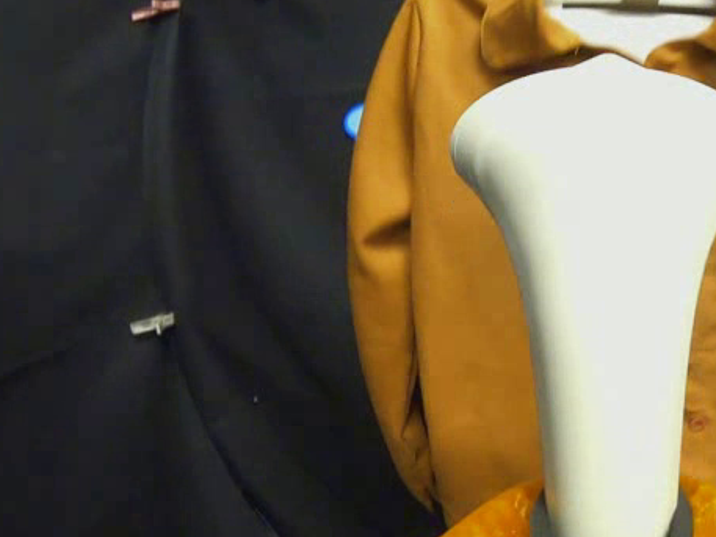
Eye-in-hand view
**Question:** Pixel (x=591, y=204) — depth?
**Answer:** roughly 10.2 cm

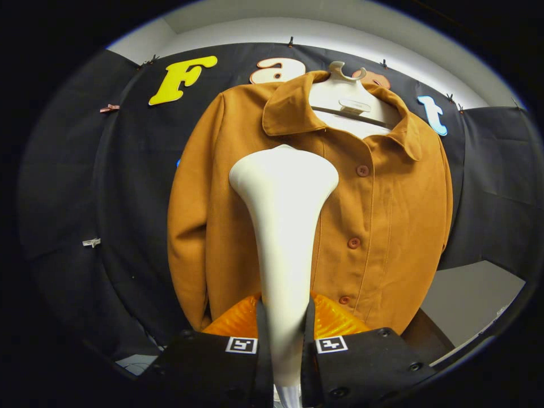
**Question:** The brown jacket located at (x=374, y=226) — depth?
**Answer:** roughly 20.4 cm

